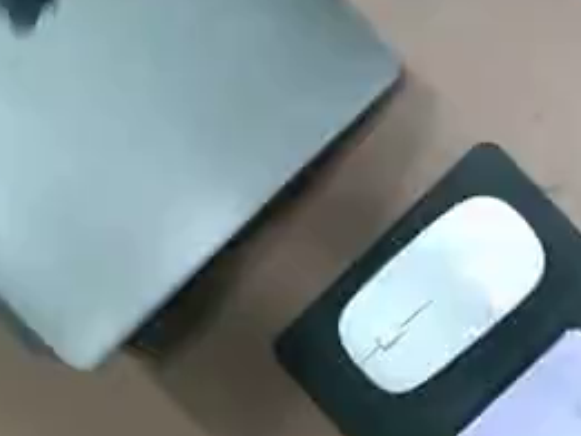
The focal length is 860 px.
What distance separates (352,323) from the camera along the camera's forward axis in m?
0.43

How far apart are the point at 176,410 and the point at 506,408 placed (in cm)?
18.2

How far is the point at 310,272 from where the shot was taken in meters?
0.46

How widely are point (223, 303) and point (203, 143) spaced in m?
0.10

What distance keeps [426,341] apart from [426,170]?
89 mm

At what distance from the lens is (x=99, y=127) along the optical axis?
0.43 m

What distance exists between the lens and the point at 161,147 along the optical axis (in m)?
0.42

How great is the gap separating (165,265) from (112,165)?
54 millimetres

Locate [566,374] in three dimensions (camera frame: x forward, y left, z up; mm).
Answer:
(411, -137, -78)

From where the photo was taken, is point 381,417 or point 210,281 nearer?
point 381,417

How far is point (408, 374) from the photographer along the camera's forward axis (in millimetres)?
419

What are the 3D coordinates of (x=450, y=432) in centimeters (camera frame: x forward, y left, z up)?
(43.1, -8.2, -11.1)

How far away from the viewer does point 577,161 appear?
1.358 feet

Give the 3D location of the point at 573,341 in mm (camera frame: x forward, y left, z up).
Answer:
(411, -140, -61)

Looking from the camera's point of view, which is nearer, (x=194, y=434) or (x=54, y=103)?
(x=54, y=103)

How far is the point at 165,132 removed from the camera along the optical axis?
16.66 inches

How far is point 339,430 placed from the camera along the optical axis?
45.2cm

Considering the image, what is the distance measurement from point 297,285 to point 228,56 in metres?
0.12

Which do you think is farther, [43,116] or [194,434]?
[194,434]

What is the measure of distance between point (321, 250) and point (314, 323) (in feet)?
0.13

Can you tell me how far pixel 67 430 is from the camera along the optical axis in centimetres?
50.7
